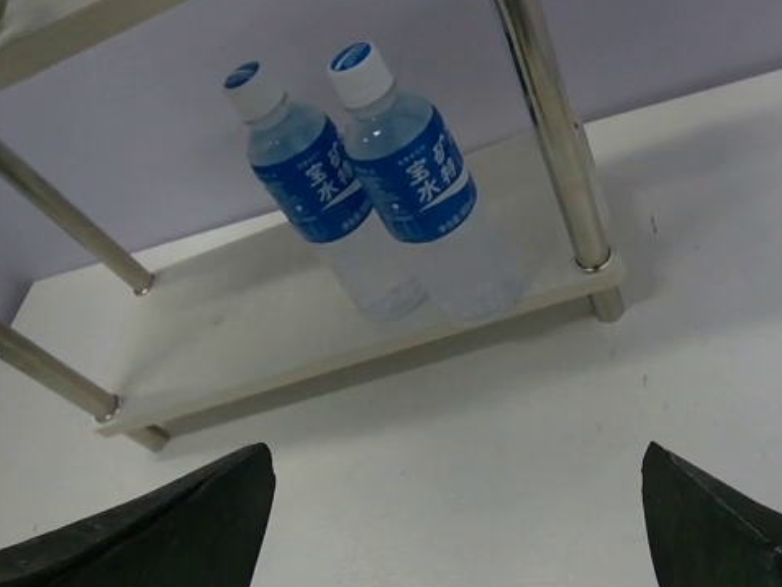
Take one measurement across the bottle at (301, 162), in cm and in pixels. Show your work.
Physical span ~ 20.7 cm
Endpoints: (247, 63), (387, 319)
Span in pixels = sqrt((387 - 247)**2 + (319 - 63)**2) = 292 px
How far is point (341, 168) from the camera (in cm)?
42.1
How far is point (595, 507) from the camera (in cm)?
45.0
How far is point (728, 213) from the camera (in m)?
0.54
